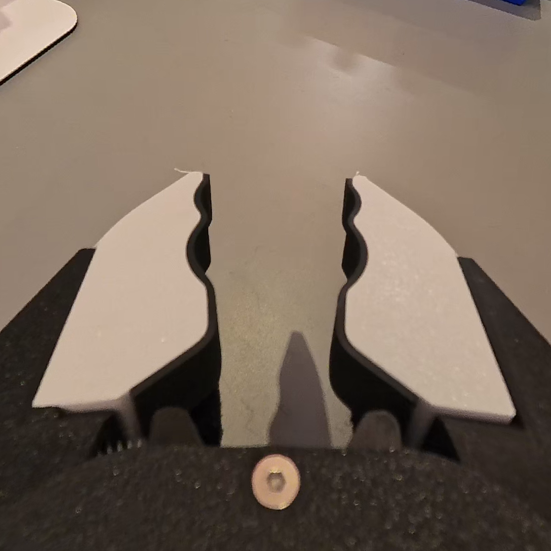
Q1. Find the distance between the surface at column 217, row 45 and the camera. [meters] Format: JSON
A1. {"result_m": 0.305}

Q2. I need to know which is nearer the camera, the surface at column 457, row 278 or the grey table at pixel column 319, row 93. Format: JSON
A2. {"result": "surface at column 457, row 278"}

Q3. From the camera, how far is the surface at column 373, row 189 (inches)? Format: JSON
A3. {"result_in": 4.5}

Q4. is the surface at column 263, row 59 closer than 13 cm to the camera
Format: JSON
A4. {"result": false}

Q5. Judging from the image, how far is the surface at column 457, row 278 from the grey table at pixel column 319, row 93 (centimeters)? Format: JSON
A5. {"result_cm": 25.2}

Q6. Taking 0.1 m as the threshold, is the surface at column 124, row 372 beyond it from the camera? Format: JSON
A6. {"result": false}

